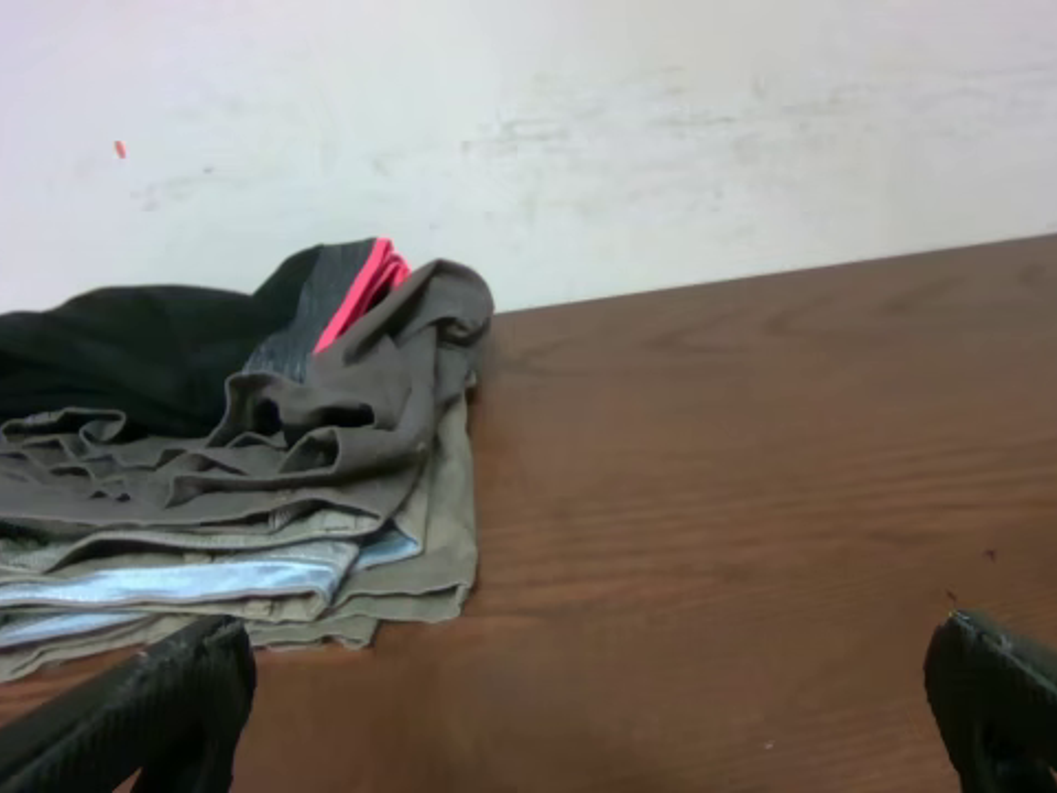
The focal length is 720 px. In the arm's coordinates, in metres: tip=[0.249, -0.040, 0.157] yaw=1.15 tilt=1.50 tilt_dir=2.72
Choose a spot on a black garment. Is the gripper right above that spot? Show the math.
Black garment: at (135, 351)
Spot straight below the gripper: below the image
Gap right in the image ≈ -0.261 m
Gap up in the image ≈ 0.291 m
Image right, in the arm's axes = (cos(yaw), sin(yaw)) = (cos(1.15), sin(1.15)) = (0.408, 0.913)
Image up, in the arm's axes = (-sin(yaw), cos(yaw)) = (-0.913, 0.408)
Move = gap right × image right + gap up × image up = -0.261 × (0.408, 0.913) + 0.291 × (-0.913, 0.408) = (-0.372, -0.120) m
Goal = tip + move = (0.249, -0.040) + (-0.372, -0.120) = (-0.123, -0.160) m
Distance to move = √((-0.372)² + (-0.120)²) = 0.391 m
Lined up (within 0.02 m)? 0.391 ≥ 0.02, so no
